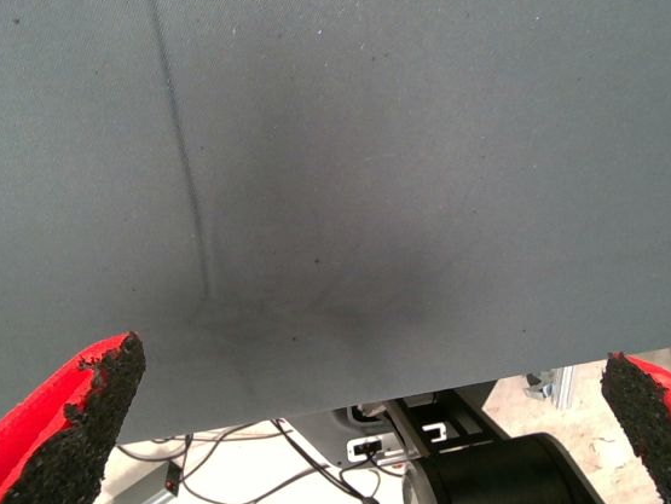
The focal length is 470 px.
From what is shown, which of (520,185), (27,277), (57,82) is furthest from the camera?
(520,185)

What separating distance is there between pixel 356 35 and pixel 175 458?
50.99 inches

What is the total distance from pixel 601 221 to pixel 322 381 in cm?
14.5

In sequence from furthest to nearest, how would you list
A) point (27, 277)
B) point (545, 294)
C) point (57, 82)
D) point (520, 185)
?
point (545, 294) > point (520, 185) > point (27, 277) > point (57, 82)

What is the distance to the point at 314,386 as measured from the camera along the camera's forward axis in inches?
8.50

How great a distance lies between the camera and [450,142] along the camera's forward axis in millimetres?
185

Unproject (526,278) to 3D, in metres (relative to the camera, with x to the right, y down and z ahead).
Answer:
(0.087, 0.012, 0.214)

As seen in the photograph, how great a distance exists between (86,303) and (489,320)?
174mm

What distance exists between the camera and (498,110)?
183mm

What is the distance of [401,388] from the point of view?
0.225 meters

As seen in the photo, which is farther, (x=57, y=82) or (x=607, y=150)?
(x=607, y=150)

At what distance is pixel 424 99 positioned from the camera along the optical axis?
6.96 inches

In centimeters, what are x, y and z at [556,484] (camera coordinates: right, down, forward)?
(21.6, 22.7, 45.8)

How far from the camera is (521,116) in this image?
0.609 feet

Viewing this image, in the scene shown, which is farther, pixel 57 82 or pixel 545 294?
pixel 545 294

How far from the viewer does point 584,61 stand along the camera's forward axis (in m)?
0.181

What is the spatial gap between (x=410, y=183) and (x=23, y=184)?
0.143m

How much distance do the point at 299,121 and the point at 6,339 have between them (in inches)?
5.65

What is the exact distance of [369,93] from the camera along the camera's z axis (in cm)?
17.2

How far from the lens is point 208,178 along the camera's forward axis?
6.85 inches

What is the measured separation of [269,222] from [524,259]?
0.114 m

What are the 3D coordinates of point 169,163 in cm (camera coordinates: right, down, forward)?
(-6.0, -3.2, 17.0)

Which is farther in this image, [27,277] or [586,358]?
[586,358]
